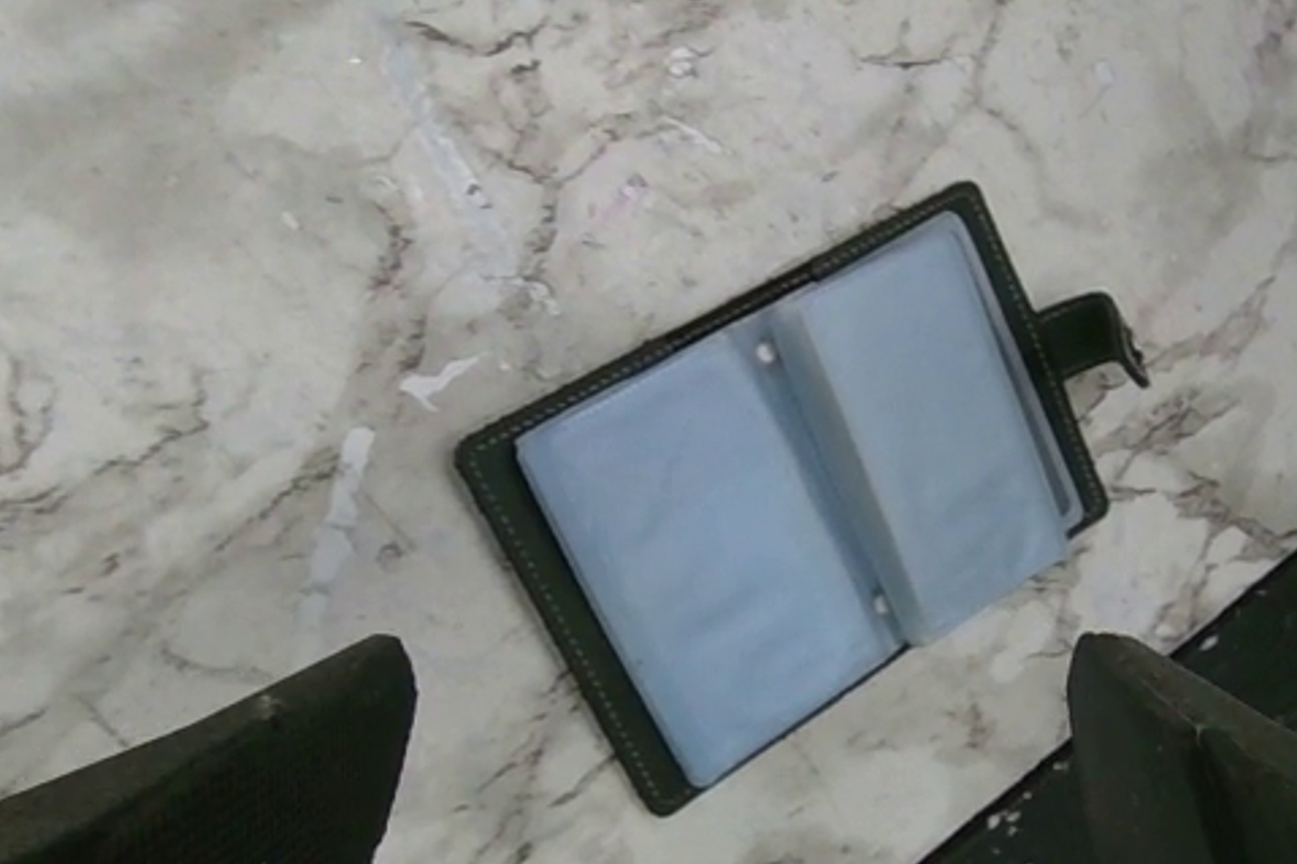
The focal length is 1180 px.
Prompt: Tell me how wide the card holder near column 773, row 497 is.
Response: 10 cm

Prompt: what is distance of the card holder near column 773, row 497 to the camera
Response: 29 cm

